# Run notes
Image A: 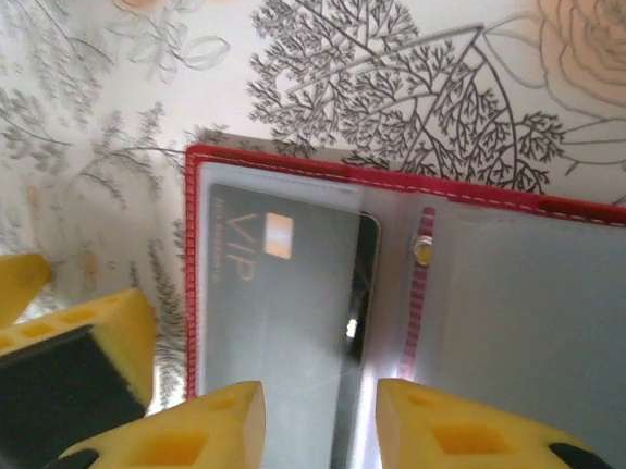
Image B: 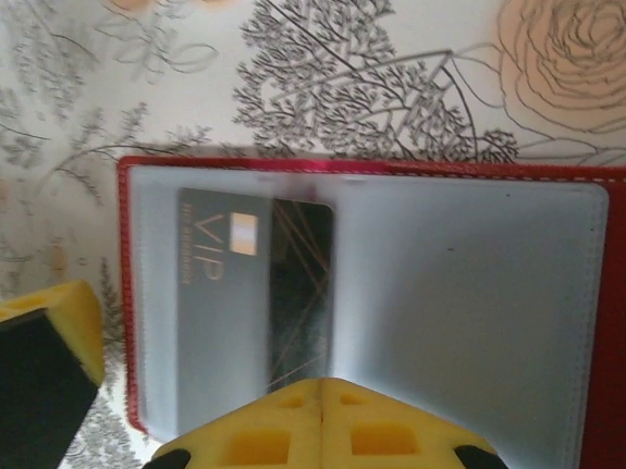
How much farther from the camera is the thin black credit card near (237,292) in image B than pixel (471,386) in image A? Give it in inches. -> 1.4
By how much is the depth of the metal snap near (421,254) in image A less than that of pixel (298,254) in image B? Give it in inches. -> 0.8
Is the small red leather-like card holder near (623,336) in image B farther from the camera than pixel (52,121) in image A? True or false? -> false
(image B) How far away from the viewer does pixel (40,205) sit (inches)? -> 7.7
